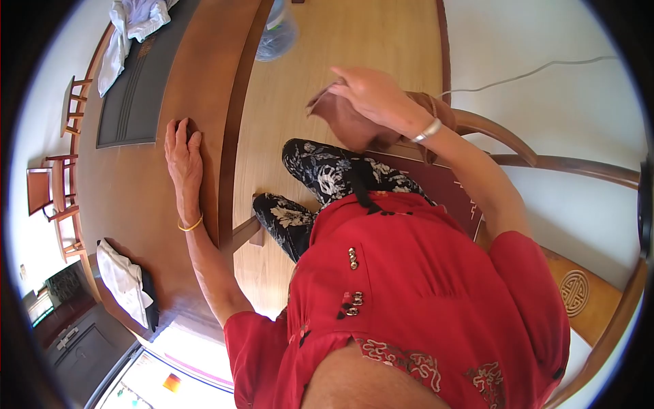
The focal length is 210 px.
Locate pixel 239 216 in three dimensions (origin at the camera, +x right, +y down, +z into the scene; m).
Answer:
(-0.506, 0.042, 1.061)

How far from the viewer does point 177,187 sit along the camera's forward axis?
0.283 meters

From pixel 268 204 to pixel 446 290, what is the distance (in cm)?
55.4

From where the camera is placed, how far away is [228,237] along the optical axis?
388 mm

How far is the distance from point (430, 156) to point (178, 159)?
424 mm

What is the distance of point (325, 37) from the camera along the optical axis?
82.5cm

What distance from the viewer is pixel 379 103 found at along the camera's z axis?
25.3 cm

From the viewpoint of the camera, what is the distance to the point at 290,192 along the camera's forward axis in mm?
1033

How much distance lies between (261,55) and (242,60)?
72.0 centimetres

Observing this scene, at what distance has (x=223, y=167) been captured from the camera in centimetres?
33.0

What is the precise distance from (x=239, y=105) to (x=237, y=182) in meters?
0.732

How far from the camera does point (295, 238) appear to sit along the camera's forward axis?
55.3 cm

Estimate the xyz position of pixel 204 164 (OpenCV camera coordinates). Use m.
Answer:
(-0.224, -0.077, 0.314)

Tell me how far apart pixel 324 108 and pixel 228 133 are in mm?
192

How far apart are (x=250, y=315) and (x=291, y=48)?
3.787ft

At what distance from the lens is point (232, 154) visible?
1.180 feet

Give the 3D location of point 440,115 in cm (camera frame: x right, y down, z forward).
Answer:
(17.0, -14.8, 28.0)

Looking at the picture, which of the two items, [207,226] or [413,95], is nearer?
[413,95]

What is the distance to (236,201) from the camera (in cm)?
103.6
